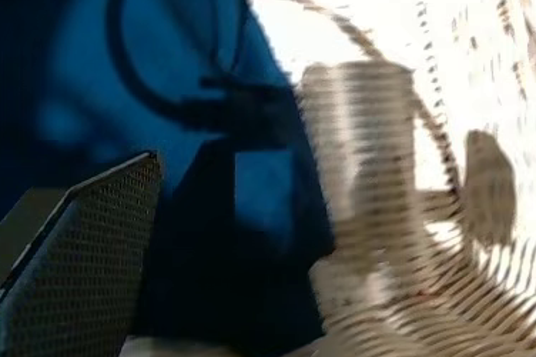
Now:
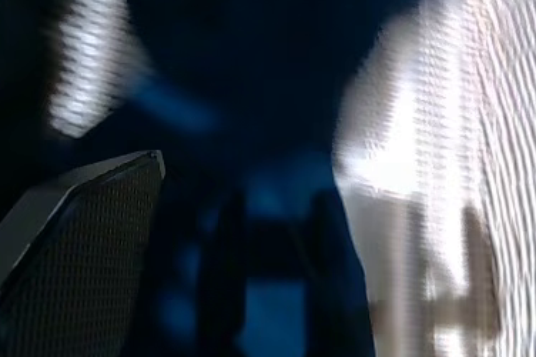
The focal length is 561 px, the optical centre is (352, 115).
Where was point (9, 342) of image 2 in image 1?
on the gripper
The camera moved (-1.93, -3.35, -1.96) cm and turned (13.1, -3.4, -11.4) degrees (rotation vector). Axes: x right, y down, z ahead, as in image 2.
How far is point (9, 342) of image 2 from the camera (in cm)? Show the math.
Match in image 1: it moves with the camera, so can't triangulate
Depth ≈ 6.4 cm
